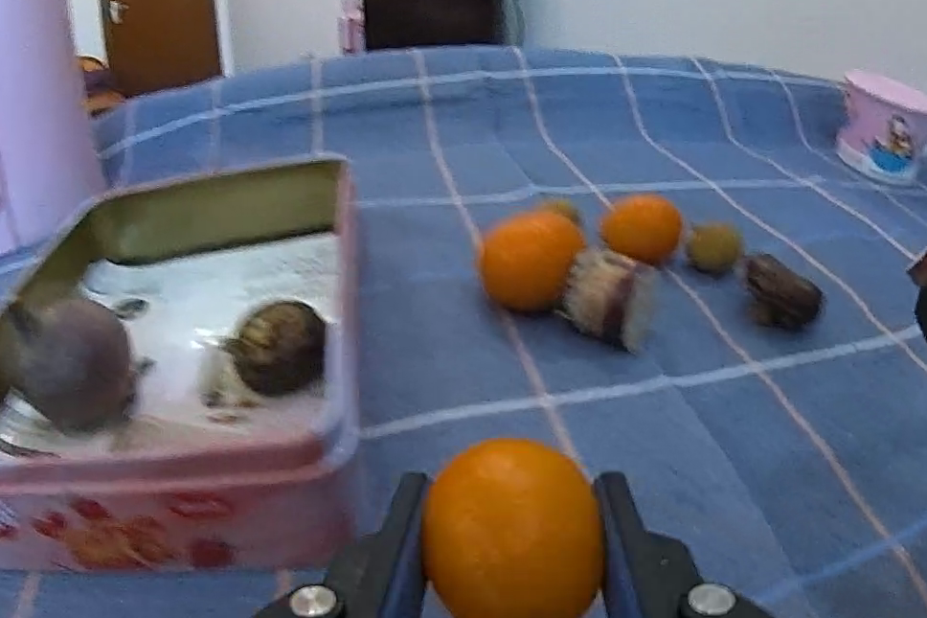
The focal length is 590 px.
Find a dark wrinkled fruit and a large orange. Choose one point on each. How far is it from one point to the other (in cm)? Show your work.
Dark wrinkled fruit: at (276, 350), depth ≈ 18.9 cm
Large orange: at (509, 515), depth ≈ 9.4 cm
Gap in the image plane ≈ 8.4 cm
Depth gap = 18.9 - 9.4 = 9.5 cm
Straight-line distance = sqrt(gap in the image plane^2 + depth gap^2) = sqrt(8.4^2 + 9.5^2) = 12.7 cm
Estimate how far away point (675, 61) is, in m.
0.494
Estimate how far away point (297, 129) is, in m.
0.422
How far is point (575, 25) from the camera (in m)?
1.486
